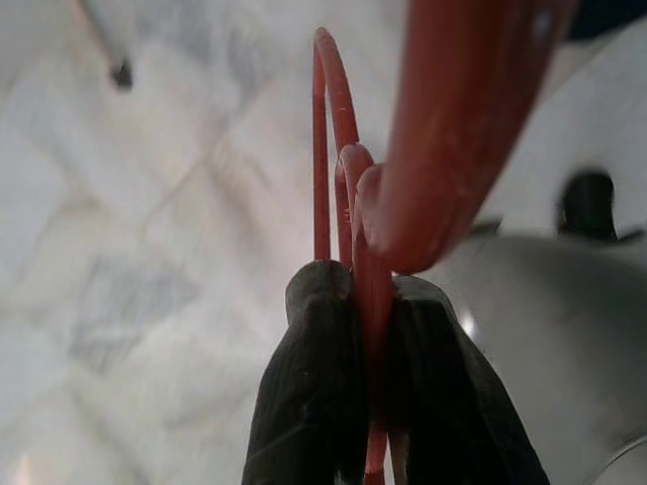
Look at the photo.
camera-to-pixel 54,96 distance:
60.7 centimetres
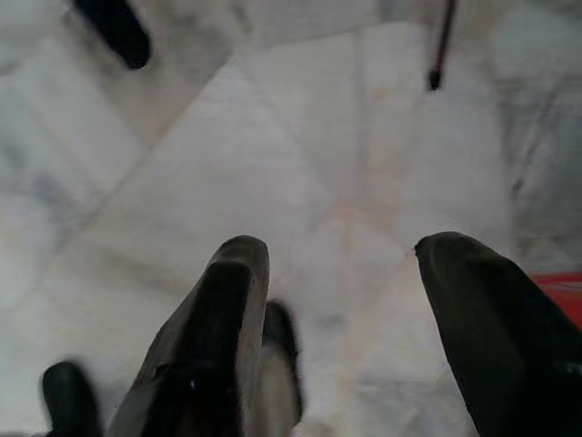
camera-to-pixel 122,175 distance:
63.8 centimetres
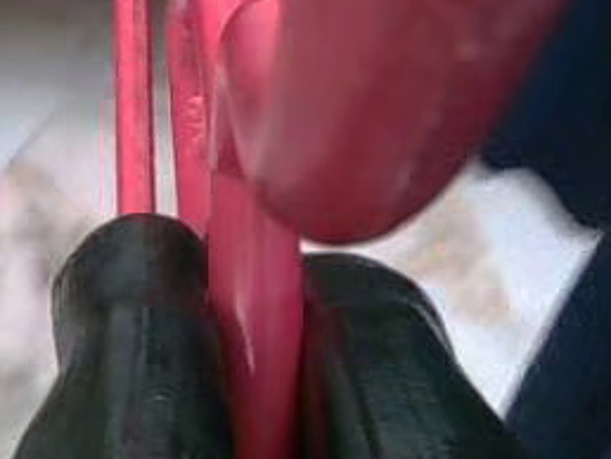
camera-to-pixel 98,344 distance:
7.0 centimetres
